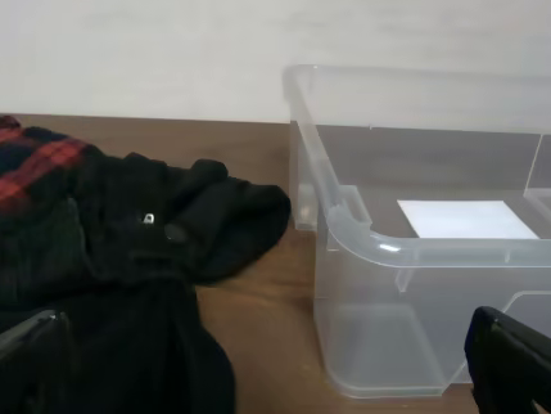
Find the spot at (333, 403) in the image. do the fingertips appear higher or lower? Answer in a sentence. The fingertips are higher in the image.
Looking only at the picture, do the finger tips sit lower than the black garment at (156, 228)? Yes.
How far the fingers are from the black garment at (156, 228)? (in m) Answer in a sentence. I estimate 0.206 m.
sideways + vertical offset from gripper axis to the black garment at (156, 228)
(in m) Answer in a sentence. The gripper should go 0.071 m to the left and 0.083 m down.
